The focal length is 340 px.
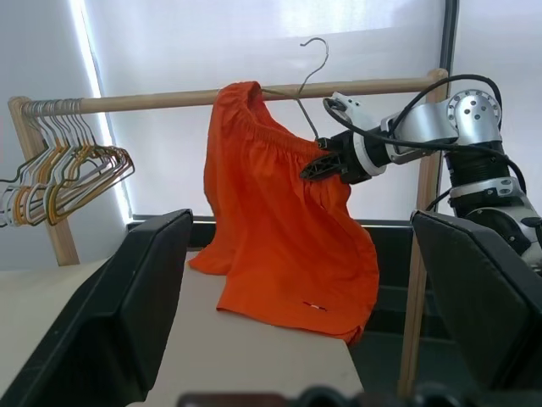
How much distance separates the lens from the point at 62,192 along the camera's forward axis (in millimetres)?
639

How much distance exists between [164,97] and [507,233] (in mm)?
630

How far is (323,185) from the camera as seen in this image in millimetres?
525

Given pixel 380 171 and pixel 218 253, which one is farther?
pixel 218 253

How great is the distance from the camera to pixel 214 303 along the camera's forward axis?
21.69 inches

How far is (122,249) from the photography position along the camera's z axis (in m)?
0.073

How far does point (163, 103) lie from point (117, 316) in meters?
0.699

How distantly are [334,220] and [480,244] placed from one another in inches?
18.79

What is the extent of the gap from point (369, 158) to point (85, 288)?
0.411 metres

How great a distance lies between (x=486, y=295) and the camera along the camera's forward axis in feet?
0.232

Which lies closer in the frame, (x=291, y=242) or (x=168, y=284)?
(x=168, y=284)

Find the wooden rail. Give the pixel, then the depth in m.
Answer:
(169, 98), 0.687 m

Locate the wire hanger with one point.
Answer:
(298, 95)

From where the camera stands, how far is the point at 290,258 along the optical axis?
0.586 m

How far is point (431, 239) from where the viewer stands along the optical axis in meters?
0.095

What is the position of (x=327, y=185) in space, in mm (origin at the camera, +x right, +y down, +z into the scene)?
(88, -29, 522)

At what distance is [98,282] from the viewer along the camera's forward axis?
0.065 m

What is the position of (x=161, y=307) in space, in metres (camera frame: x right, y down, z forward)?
(-0.025, 0.024, 0.077)

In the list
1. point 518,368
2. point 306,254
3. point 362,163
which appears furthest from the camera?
point 306,254
